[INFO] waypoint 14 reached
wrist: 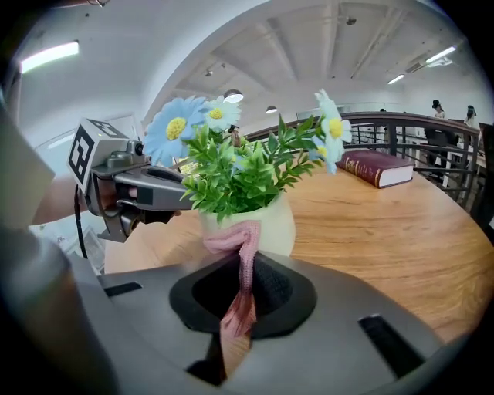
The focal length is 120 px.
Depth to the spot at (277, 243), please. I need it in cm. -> 11.1
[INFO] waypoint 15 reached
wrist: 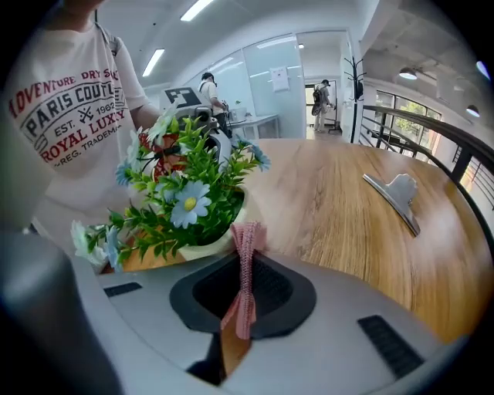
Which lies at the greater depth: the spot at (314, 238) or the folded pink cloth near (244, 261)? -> spot at (314, 238)
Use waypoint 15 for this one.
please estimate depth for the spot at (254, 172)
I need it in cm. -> 34.1
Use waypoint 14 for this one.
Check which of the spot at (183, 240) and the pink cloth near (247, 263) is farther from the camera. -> spot at (183, 240)
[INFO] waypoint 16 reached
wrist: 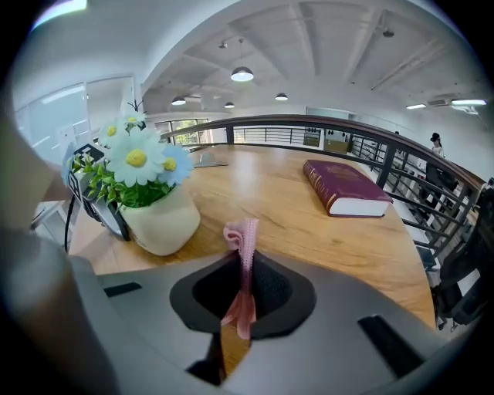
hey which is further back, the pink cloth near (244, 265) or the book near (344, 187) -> book
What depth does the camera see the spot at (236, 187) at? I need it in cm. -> 29.0
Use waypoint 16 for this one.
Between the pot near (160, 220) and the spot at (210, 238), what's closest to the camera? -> pot near (160, 220)
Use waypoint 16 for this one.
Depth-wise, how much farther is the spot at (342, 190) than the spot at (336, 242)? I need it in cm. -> 4.0
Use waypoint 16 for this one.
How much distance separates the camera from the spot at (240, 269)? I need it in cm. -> 9.3
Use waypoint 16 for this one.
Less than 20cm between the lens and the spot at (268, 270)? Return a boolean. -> true
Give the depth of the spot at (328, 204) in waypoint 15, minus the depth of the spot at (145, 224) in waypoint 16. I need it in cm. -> 8.9
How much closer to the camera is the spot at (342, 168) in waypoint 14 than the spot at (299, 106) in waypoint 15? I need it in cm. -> 152.4
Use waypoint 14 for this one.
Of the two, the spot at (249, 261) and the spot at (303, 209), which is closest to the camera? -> spot at (249, 261)
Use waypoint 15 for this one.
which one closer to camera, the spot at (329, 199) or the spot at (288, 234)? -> spot at (288, 234)
